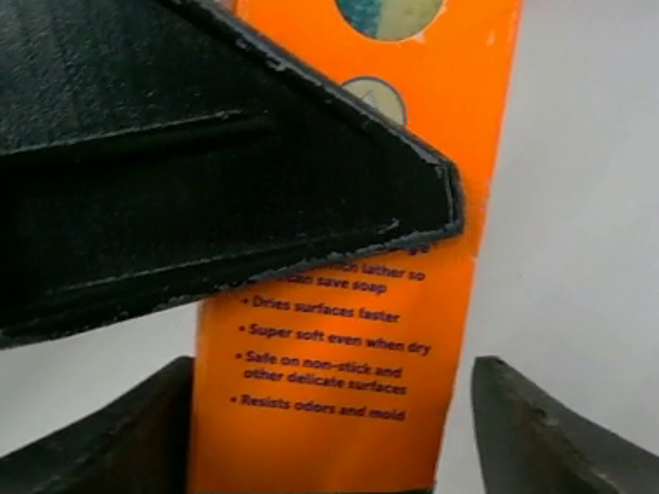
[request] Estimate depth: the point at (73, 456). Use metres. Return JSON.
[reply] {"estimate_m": 0.090}
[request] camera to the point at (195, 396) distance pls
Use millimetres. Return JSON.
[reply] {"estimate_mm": 118}
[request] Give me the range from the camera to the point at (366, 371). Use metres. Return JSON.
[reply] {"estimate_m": 0.120}
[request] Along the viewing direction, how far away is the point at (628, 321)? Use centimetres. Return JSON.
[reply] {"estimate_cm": 34.2}
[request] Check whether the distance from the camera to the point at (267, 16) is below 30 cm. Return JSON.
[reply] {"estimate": true}
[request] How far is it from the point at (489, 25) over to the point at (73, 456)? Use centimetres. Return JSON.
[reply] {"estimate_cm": 9.5}
